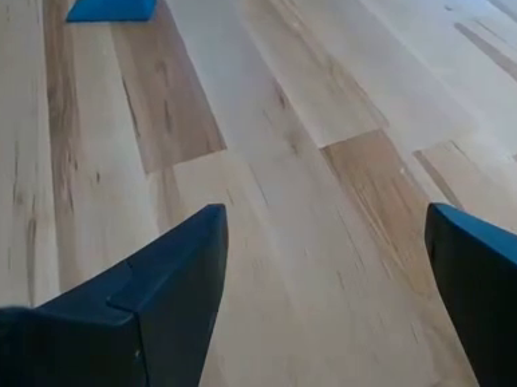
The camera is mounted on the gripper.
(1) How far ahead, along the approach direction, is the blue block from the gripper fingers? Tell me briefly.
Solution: 22.4 cm ahead.
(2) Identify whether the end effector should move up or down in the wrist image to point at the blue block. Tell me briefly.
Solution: Up, in its own frame.
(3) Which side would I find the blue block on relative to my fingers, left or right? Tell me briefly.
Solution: Left.
